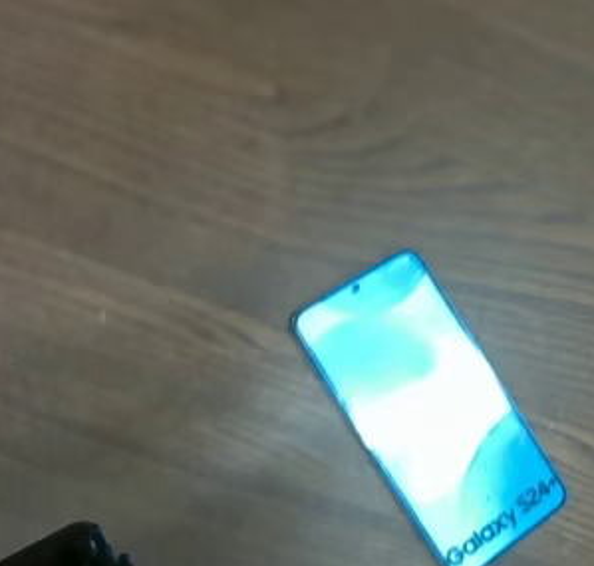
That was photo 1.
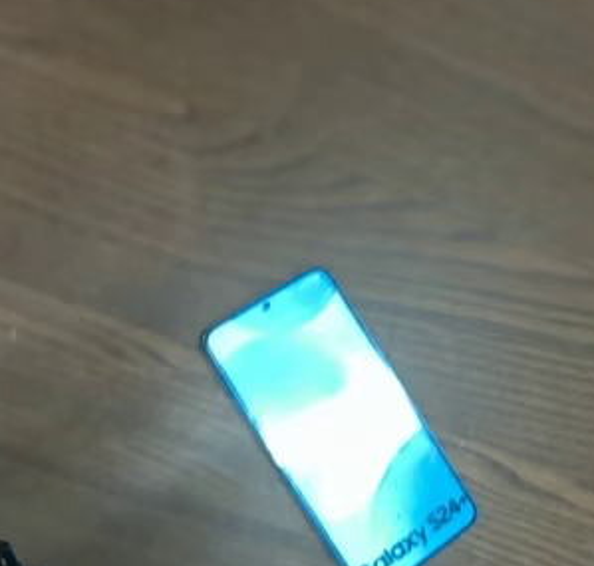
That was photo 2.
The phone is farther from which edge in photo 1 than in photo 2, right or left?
left
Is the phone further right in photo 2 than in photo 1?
no
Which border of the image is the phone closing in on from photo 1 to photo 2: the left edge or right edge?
left edge
